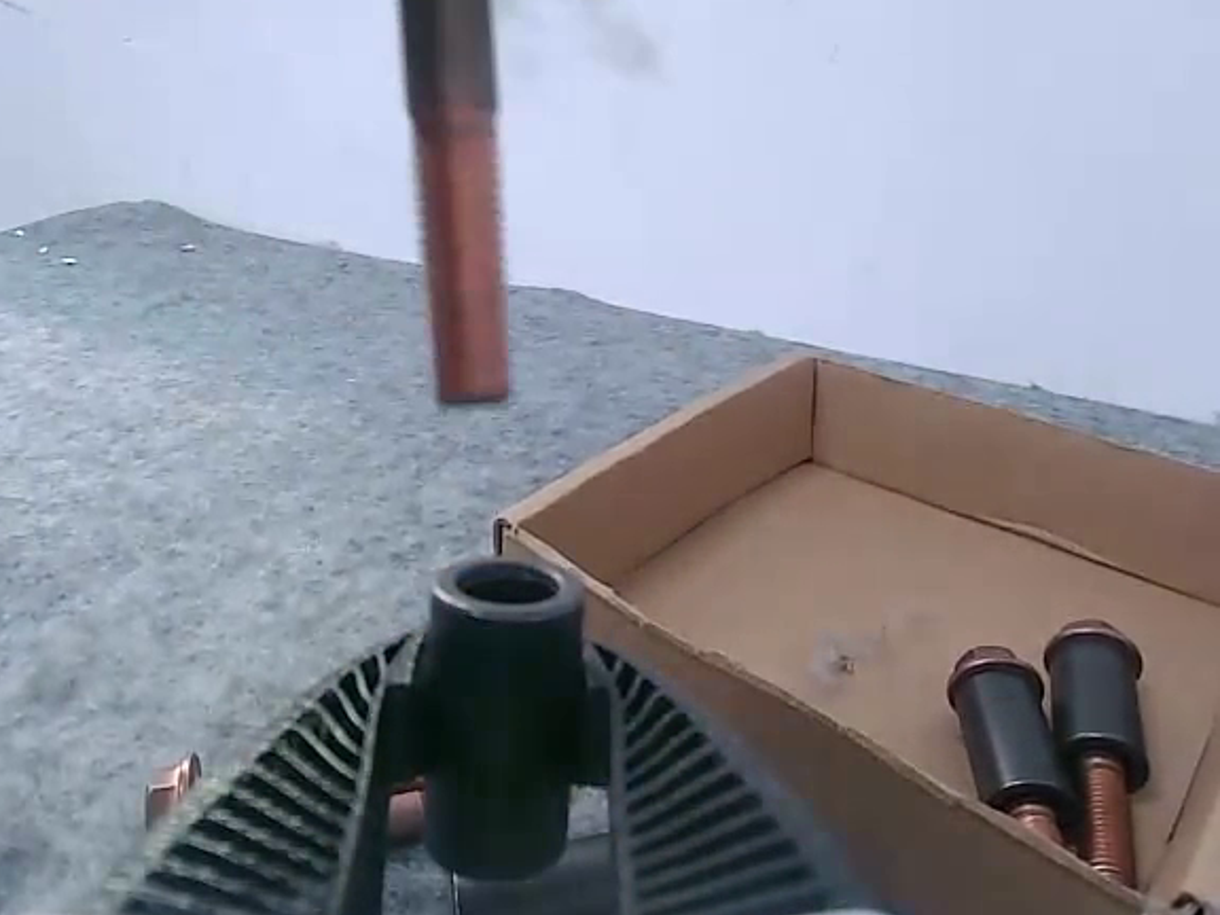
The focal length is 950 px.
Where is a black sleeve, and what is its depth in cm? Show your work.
Position in the image: (498, 719)
Edges: (498, 558), (498, 875)
Apparent size = 875 − 558 = 317 px
Real size ≈ 3.8 cm
Depth = focal length × real size / apparent size = 950 × 3.8 / 317 = 11.4 cm
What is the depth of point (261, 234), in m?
0.616
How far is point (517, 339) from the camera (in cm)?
45.5
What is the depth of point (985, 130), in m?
0.391
